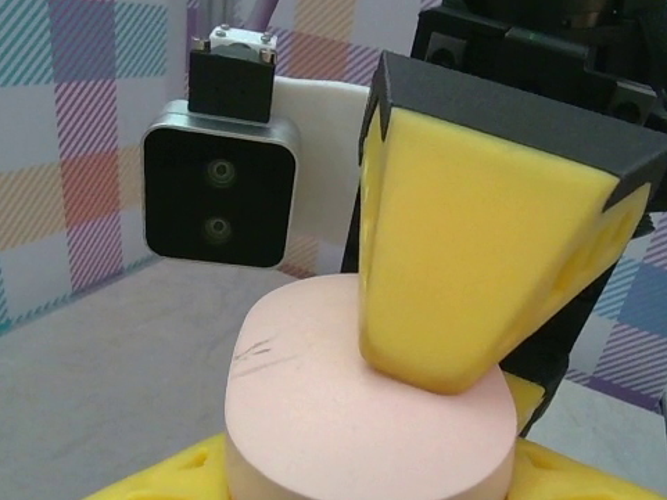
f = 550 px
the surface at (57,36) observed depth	61.2 centimetres
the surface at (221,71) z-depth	14.6 centimetres
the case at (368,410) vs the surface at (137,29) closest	The case at (368,410)
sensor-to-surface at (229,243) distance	16.1 centimetres
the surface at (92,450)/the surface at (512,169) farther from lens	The surface at (92,450)
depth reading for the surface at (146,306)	70.4 centimetres
